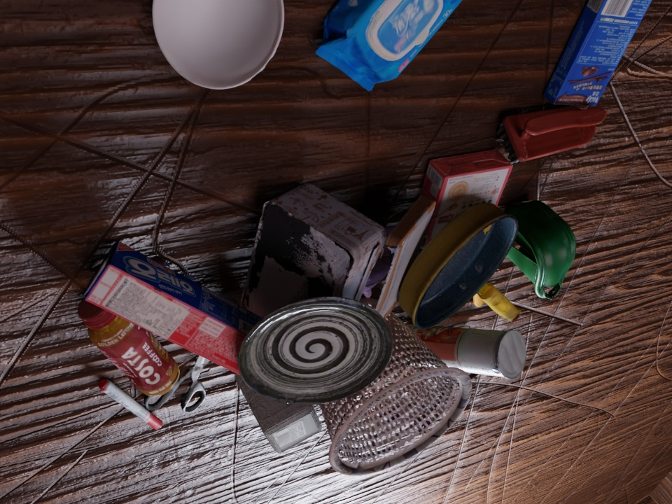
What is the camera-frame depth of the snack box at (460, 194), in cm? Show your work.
Edges: (501, 153), (426, 243)
Actual span parallel to the image plane: about 16.2 cm
Span in the image = sqrt((501 - 426)^2 + (243 - 153)^2) = 117 px
Focal length: about 640 px
Depth = focal length * actual span / span in the image = 640 * 16.2 / 117 = 88.6 cm
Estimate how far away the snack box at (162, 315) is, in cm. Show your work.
Edges: (99, 269), (243, 339)
Actual span parallel to the image plane: about 18.1 cm
Span in the image = sqrt((243 - 99)^2 + (339 - 269)^2) = 160 px
Depth = focal length * actual span / span in the image = 640 * 18.1 / 160 = 72.4 cm
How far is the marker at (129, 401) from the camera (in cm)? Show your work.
Edges: (99, 380), (161, 428)
Actual span parallel to the image plane: about 10.8 cm
Span in the image = sqrt((161 - 99)^2 + (428 - 380)^2) = 78 px
Depth = focal length * actual span / span in the image = 640 * 10.8 / 78 = 88.6 cm
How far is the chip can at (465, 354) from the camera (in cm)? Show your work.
Edges: (405, 326), (520, 333)
Actual span parallel to the image plane: about 17.9 cm
Span in the image = sqrt((520 - 405)^2 + (333 - 326)^2) = 115 px
Depth = focal length * actual span / span in the image = 640 * 17.9 / 115 = 99.6 cm
